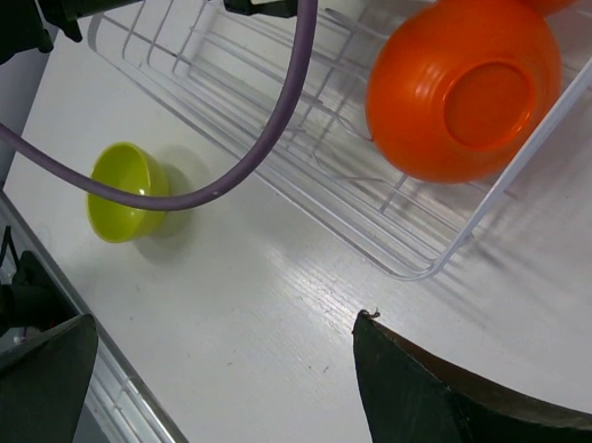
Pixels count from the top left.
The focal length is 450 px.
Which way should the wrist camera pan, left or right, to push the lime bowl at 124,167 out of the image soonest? right
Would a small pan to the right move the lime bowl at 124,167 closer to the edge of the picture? yes
